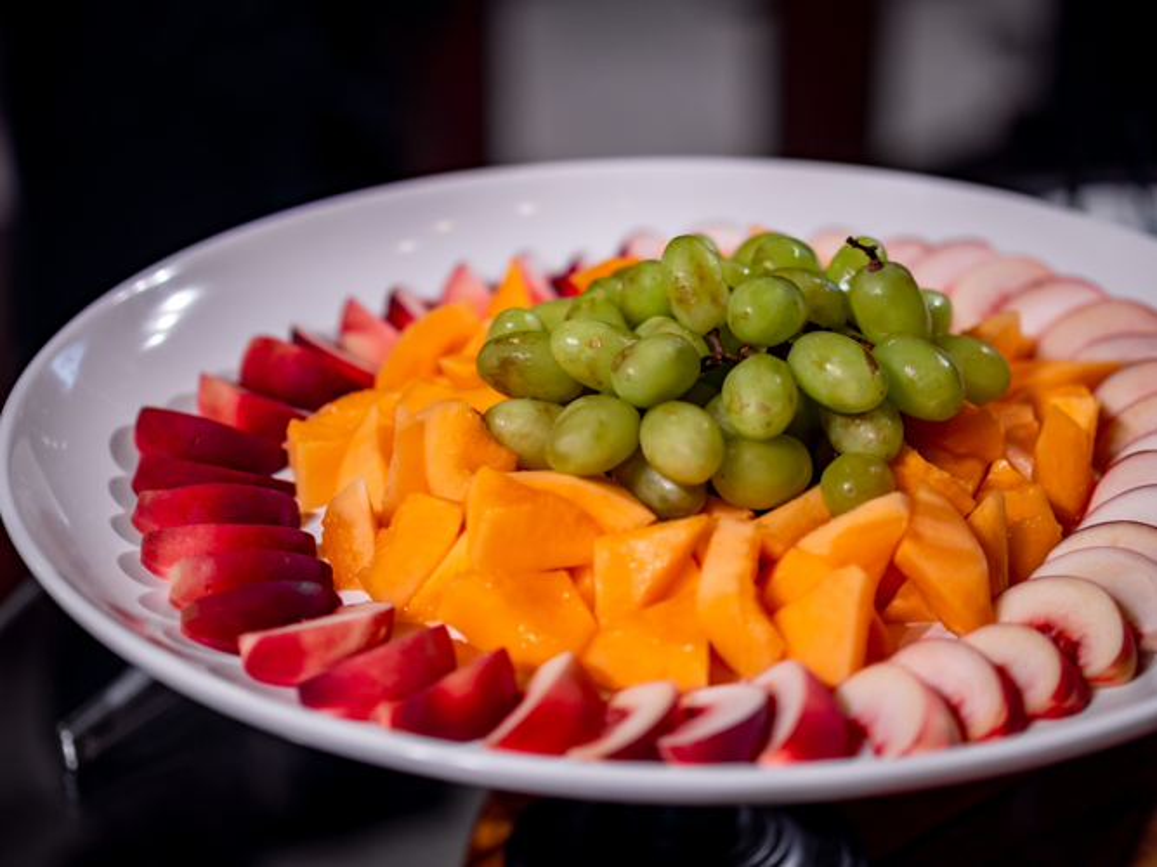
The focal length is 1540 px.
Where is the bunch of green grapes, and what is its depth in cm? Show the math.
Location: (732, 373)
Edges: (483, 378), (998, 358)
Apparent size = √((998 - 483)² + (378 - 358)²) = 515 px
Physical size ≈ 12.8 cm
Distance from the camera = focal length · physical size / apparent size = 1540 · 12.8 / 515 = 38.3 cm
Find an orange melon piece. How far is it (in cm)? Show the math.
Location: (736, 600)
Edges: (722, 519), (750, 677)
Apparent size = √((750 - 722)² + (677 - 519)²) = 160 px
Physical size ≈ 3.6 cm
Distance from the camera = focal length · physical size / apparent size = 1540 · 3.6 / 160 = 34.6 cm
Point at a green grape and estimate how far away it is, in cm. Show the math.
Location: (762, 472)
Edges: (712, 481), (810, 463)
Apparent size = √((810 - 712)² + (481 - 463)²) = 100 px
Physical size ≈ 2.4 cm
Distance from the camera = focal length · physical size / apparent size = 1540 · 2.4 / 100 = 37.0 cm
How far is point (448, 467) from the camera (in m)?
0.384
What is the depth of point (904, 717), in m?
0.315
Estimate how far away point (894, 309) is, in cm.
39.4
